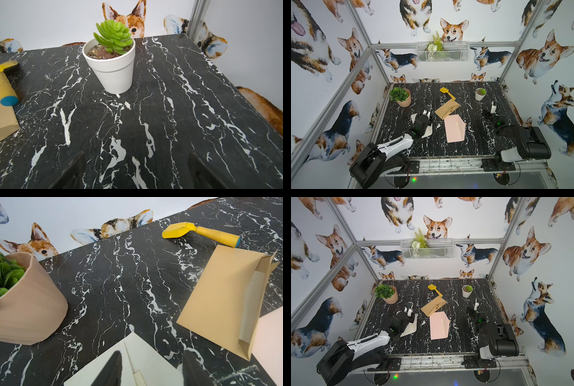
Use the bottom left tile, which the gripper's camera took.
measured fingertip distance to the white sheet near <252, 297>:
22.2 centimetres.
